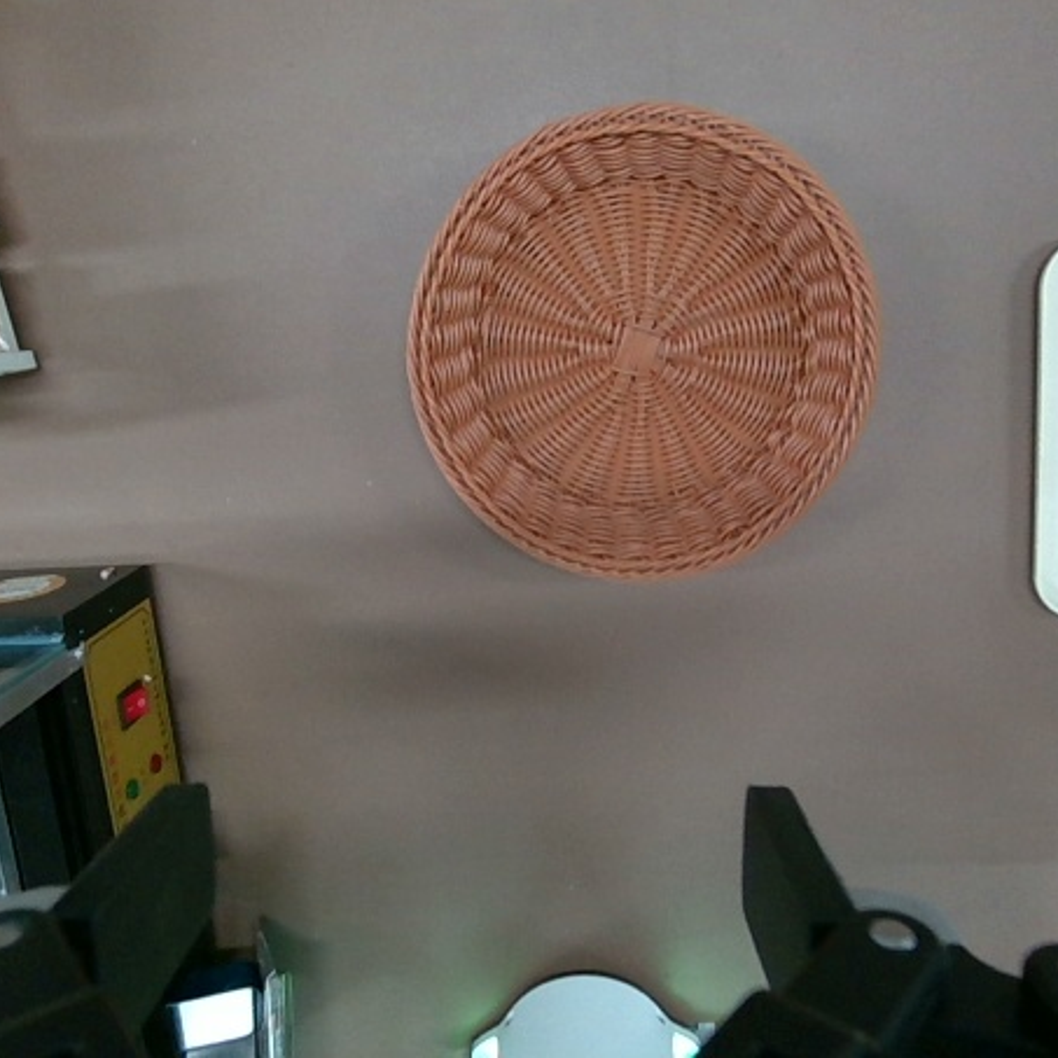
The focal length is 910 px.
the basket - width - 28.9 cm
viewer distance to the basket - 60.5 cm
